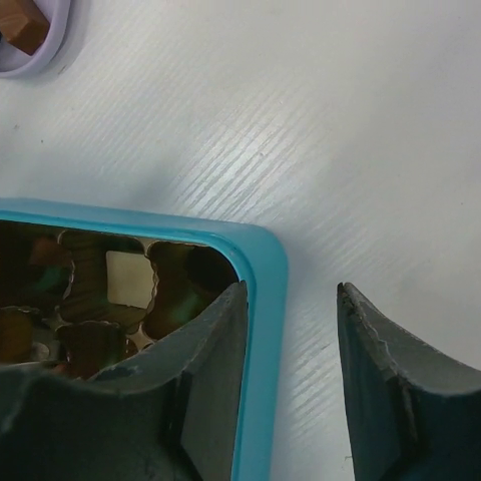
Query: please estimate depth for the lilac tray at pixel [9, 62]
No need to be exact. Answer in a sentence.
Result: I'd estimate 0.24 m.
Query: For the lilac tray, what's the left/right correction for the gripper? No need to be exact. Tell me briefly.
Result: Approximately 0.16 m to the left.
